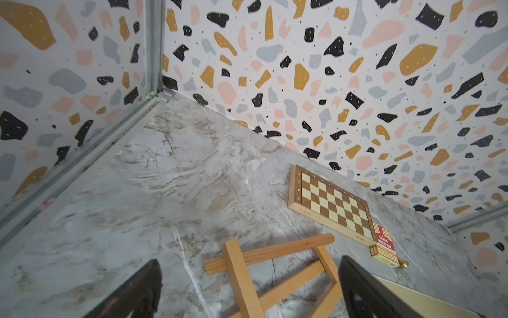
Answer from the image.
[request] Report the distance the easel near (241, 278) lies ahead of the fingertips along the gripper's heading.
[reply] 0.095 m along the approach axis.
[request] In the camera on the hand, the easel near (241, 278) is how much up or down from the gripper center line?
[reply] Estimate: 0.163 m down.
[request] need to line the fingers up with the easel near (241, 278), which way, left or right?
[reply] Left for the easel near (241, 278).
